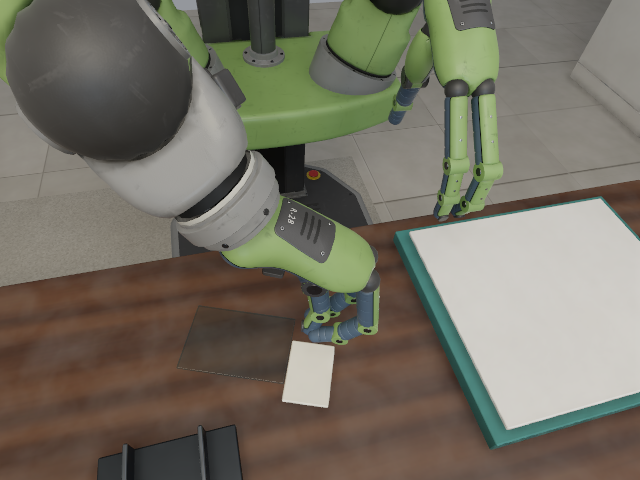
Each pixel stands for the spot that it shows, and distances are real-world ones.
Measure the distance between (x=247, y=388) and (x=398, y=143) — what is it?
1714mm

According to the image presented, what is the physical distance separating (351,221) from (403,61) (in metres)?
1.57

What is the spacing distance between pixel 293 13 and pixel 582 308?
2.655 ft

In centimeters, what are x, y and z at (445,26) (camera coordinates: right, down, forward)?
(9.4, -15.9, 31.3)

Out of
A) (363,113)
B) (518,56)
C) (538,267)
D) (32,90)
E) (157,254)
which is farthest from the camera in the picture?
(518,56)

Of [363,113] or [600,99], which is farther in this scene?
[600,99]

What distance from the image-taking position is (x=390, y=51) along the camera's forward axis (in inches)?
30.95

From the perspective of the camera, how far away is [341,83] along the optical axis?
0.81 meters

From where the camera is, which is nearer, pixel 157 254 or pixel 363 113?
pixel 363 113

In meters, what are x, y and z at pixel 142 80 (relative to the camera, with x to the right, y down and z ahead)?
(-0.074, -0.067, 0.176)

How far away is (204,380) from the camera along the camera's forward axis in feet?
1.50

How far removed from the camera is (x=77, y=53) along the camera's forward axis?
0.535ft

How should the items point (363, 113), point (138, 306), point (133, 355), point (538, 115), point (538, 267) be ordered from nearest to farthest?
1. point (133, 355)
2. point (138, 306)
3. point (538, 267)
4. point (363, 113)
5. point (538, 115)

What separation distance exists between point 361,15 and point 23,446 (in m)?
0.80

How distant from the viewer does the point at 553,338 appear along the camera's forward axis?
0.48 metres

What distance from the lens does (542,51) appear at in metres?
2.63

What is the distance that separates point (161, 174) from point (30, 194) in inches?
71.30

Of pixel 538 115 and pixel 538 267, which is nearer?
pixel 538 267

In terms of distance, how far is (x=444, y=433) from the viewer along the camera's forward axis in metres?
0.43

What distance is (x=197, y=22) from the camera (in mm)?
2636

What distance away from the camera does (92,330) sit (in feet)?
1.59

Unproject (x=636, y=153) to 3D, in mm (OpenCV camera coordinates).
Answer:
(1535, -419, 2035)

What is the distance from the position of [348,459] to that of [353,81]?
2.143 feet
